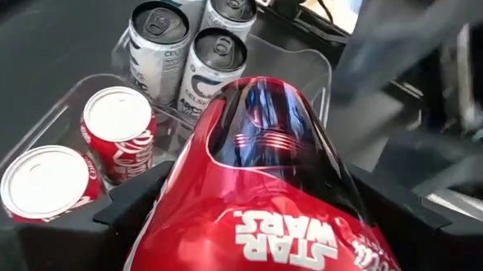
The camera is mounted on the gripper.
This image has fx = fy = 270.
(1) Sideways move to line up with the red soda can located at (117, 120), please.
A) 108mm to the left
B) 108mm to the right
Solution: A)
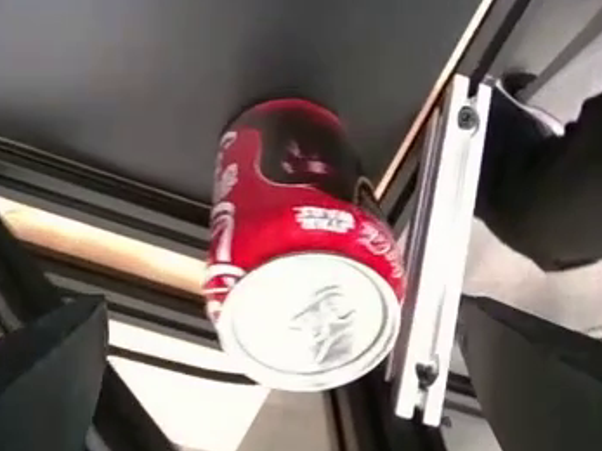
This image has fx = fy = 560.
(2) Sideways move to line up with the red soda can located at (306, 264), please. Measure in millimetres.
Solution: 12mm to the right.
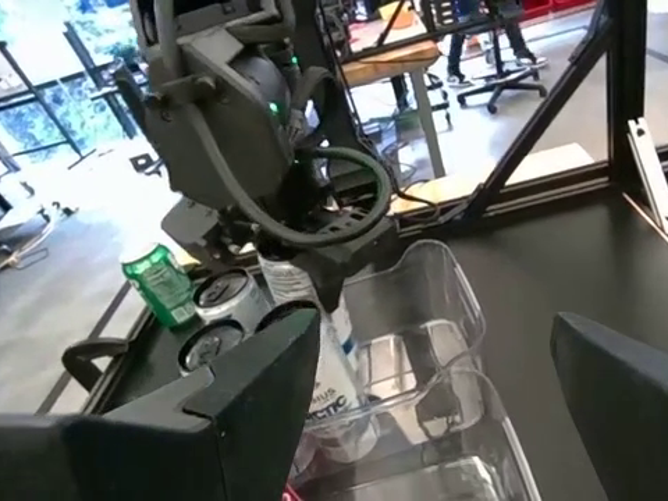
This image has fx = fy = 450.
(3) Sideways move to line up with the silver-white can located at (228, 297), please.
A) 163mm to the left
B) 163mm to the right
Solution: A)
